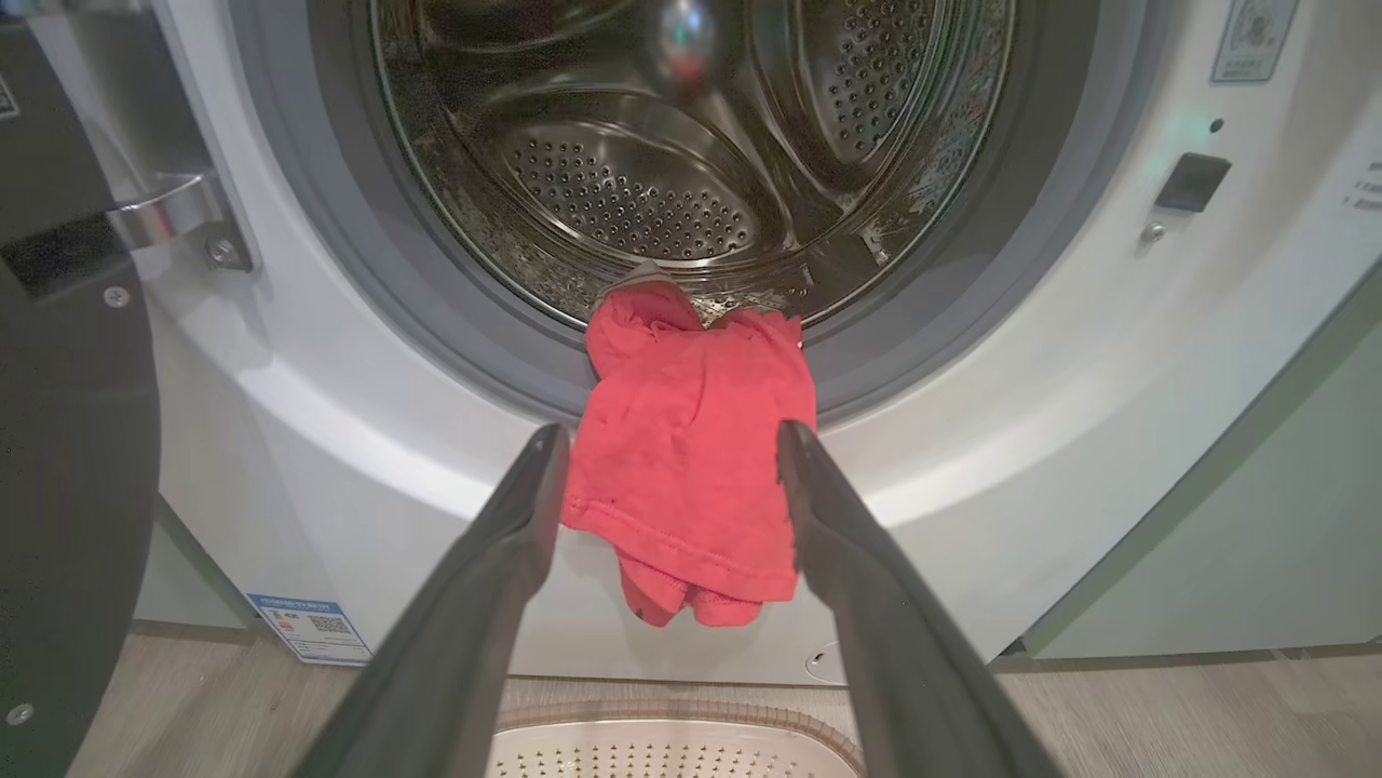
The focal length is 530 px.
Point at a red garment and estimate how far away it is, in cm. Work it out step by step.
Position in the image: (674, 490)
Edge pixels: (672, 616), (705, 329)
Apparent size = √((705 − 672)² + (616 − 329)²) = 289 px
Physical size ≈ 15.5 cm
Distance from the camera = focal length × physical size / apparent size = 530 × 15.5 / 289 = 28.4 cm
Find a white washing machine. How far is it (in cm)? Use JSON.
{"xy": [1058, 322], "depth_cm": 25.1}
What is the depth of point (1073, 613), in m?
0.415
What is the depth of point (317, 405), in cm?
27.5
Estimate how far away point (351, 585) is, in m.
0.367
